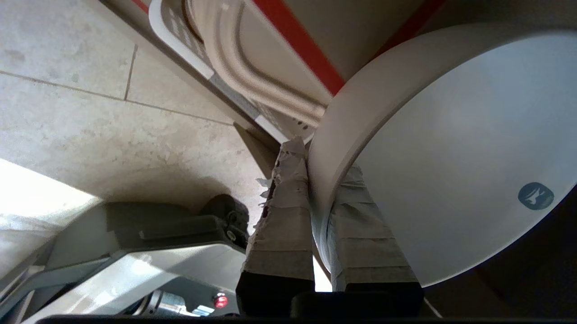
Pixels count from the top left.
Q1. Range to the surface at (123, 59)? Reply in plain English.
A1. The depth is 52.1 cm.

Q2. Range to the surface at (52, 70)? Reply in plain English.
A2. The depth is 48.7 cm.

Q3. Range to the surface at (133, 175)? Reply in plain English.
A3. The depth is 63.7 cm.

